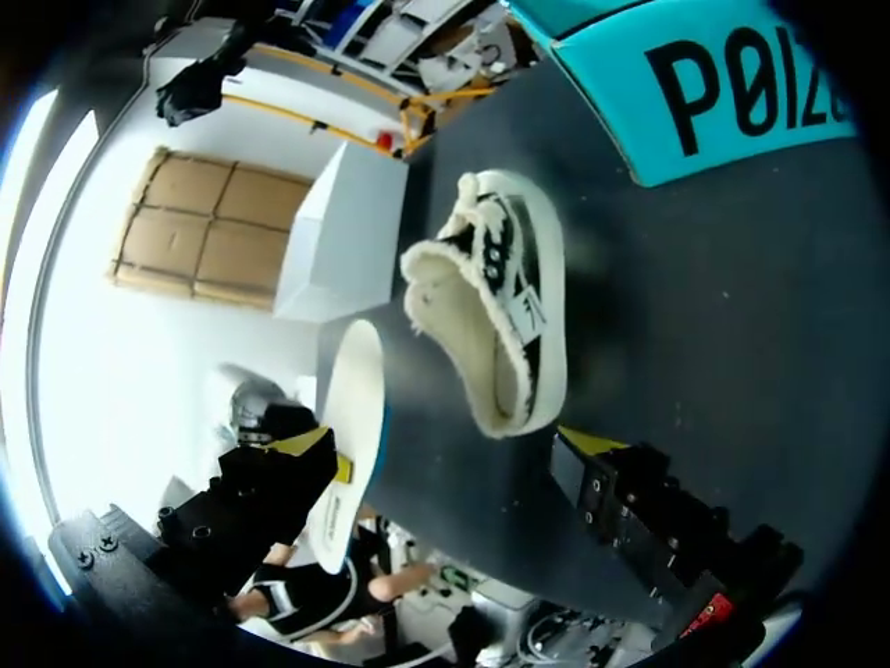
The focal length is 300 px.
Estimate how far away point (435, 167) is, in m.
0.448
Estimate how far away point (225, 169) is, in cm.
112.3
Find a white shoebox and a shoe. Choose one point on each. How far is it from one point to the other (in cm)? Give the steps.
White shoebox: pixel (338, 267), depth ≈ 42.4 cm
Shoe: pixel (487, 284), depth ≈ 18.5 cm
Difference across the image ≈ 20.0 cm
Depth difference = 42.4 - 18.5 = 23.9 cm
Total distance = sqrt(difference across the image^2 + depth difference^2) = sqrt(20.0^2 + 23.9^2) = 31.2 cm
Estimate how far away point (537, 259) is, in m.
0.233
